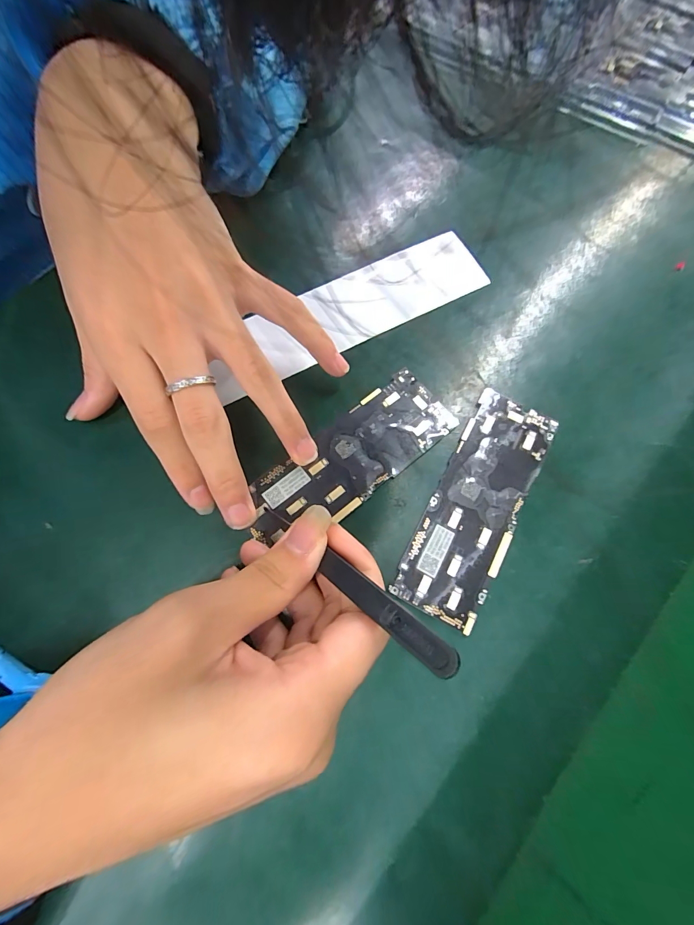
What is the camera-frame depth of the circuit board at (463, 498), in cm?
19.6
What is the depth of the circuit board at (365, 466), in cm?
20.1
